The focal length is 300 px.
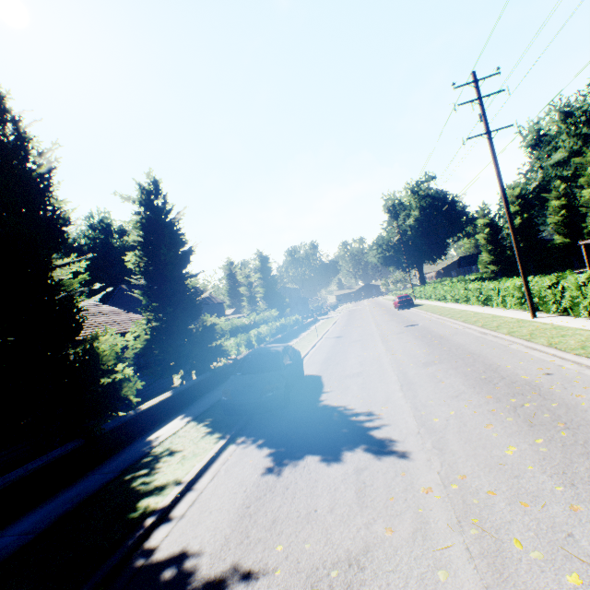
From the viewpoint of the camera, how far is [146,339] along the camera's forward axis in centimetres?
1347

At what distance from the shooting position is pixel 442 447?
16.7 ft

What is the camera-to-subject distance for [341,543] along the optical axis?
3553mm

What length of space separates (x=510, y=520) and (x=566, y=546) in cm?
50

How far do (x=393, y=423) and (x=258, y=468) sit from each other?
2.96 m

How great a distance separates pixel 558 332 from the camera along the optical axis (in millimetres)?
10336

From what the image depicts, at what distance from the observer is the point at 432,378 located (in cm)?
868

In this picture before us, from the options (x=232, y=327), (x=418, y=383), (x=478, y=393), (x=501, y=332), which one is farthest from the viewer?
(x=232, y=327)

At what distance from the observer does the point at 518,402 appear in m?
6.11

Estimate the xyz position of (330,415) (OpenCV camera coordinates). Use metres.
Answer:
(0.91, 3.09, 7.57)

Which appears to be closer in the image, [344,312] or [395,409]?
[395,409]

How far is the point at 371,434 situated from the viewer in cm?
609

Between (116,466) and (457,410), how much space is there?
7908 millimetres

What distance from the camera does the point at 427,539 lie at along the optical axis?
3350mm

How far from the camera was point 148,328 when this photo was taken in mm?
13703

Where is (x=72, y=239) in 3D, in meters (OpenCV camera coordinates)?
(-39.93, -10.00, 52.91)

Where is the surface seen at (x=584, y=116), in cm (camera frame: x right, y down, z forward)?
(4773, -2937, 4856)

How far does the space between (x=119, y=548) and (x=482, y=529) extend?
4.74 m

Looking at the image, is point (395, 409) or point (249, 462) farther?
point (395, 409)

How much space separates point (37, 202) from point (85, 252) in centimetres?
5727

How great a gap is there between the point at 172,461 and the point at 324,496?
12.8 feet

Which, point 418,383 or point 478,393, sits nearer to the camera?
point 478,393

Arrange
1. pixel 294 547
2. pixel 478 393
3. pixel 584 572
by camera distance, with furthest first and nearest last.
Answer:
pixel 478 393
pixel 294 547
pixel 584 572
